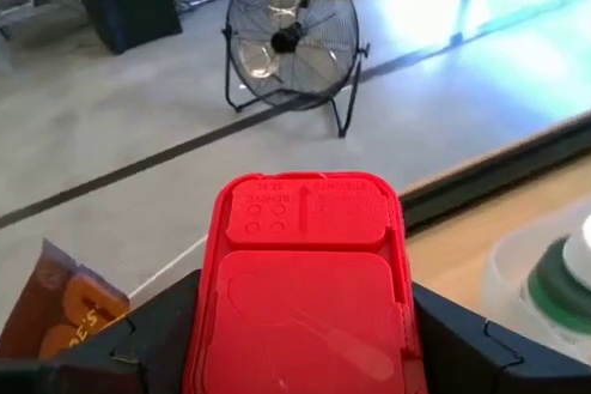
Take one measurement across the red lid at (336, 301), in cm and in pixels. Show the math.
Real size ≈ 4.7 cm
Edge pixels: (197, 301), (412, 301)
Size in pixels = 412 - 197 = 215 px
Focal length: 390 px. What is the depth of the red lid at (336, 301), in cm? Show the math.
Distance from the camera = focal length * real size / size in pixels = 390 * 4.7 / 215 = 8.5 cm
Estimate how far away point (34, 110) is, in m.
2.077
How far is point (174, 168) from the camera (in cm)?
158.9
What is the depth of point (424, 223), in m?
0.243
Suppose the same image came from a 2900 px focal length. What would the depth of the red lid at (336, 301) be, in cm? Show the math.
Distance from the camera = focal length * real size / size in pixels = 2900 * 4.7 / 215 = 63.4 cm
